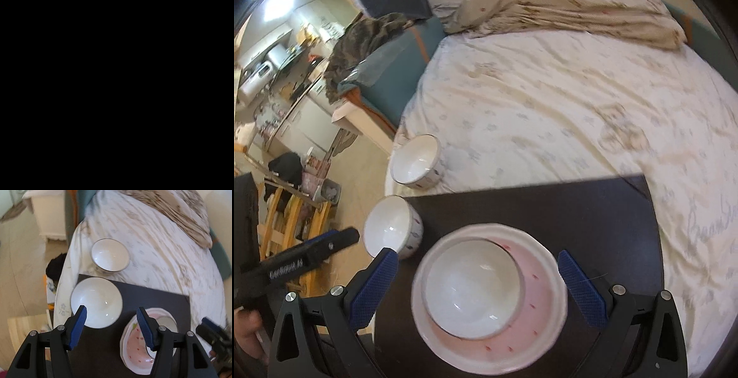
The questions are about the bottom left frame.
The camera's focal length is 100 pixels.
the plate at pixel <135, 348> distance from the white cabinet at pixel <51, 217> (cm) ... 85.8
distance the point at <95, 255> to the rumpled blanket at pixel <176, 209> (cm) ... 94.1
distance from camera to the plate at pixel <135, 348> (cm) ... 23.4
